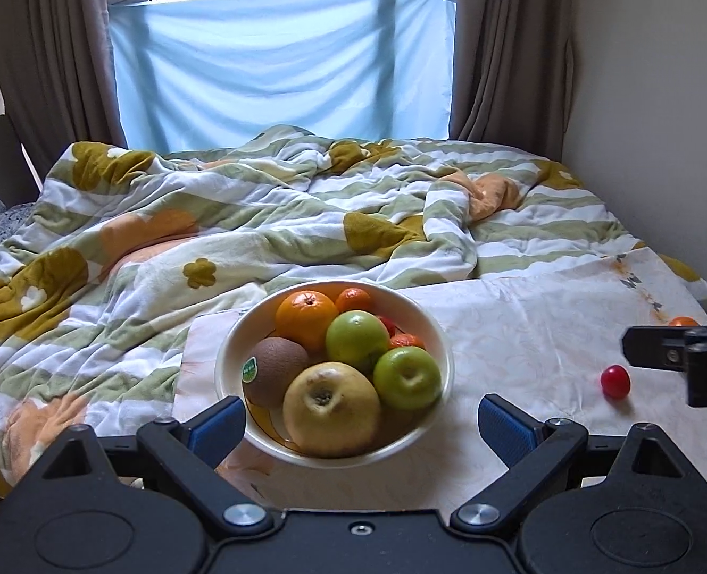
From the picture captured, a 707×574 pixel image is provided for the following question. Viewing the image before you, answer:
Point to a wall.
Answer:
(681, 98)

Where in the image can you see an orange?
(683, 321)

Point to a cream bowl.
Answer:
(436, 348)

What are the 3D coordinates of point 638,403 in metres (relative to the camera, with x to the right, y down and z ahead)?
(0.276, 0.108, 0.300)

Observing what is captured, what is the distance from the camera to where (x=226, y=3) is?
3.548 feet

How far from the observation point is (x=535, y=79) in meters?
1.226

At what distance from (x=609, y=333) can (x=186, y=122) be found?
4.936ft

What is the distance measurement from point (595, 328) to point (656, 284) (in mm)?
166

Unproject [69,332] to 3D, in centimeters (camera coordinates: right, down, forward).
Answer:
(-56.1, 8.2, 63.5)

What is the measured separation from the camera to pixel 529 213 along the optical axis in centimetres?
91.9

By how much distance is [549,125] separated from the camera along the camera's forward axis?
4.218 ft

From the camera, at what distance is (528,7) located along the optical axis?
103.8cm

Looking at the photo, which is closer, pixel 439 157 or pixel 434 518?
pixel 434 518

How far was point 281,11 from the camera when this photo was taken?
1142mm

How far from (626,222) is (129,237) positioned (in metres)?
1.373

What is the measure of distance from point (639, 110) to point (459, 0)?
0.693 m

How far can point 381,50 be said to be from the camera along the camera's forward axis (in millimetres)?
1289

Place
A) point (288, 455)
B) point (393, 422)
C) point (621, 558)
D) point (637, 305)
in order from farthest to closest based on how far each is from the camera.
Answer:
point (637, 305), point (393, 422), point (288, 455), point (621, 558)

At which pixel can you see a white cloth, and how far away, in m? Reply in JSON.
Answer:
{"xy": [532, 321], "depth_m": 0.386}

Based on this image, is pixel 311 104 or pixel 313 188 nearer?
pixel 313 188

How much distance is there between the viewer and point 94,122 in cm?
109.7

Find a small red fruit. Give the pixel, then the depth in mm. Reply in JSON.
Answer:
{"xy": [615, 381], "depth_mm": 300}
